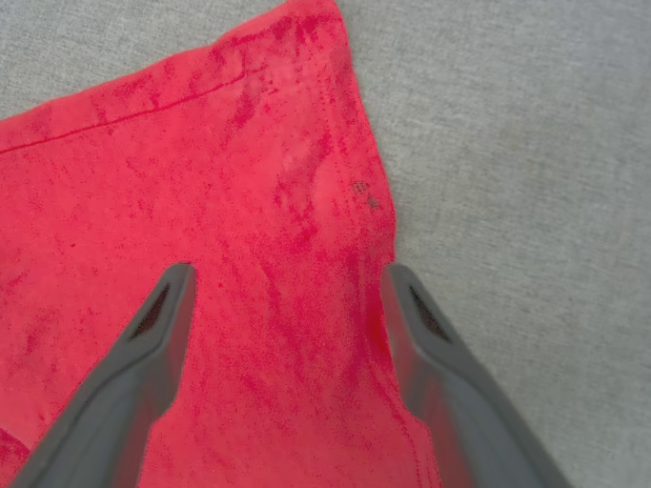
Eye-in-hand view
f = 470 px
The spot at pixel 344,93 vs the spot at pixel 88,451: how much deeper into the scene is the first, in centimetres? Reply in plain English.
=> From the viewpoint, the spot at pixel 344,93 is farther than the spot at pixel 88,451 by approximately 13.9 cm.
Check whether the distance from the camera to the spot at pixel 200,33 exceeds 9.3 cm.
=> yes
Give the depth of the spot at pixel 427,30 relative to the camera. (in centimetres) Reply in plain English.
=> The camera depth at the spot at pixel 427,30 is 20.7 cm.
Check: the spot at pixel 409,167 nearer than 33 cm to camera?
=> yes
